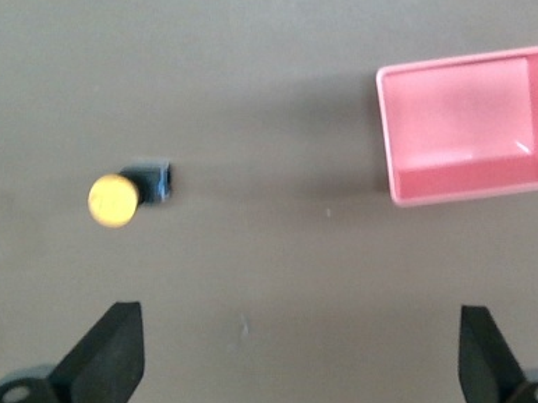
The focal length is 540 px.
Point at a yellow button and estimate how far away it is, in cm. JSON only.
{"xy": [113, 197], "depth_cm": 41.6}
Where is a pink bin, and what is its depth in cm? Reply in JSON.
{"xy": [475, 127], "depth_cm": 48.6}
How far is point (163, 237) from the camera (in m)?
0.507
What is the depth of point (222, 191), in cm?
49.9
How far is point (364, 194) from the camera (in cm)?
49.7
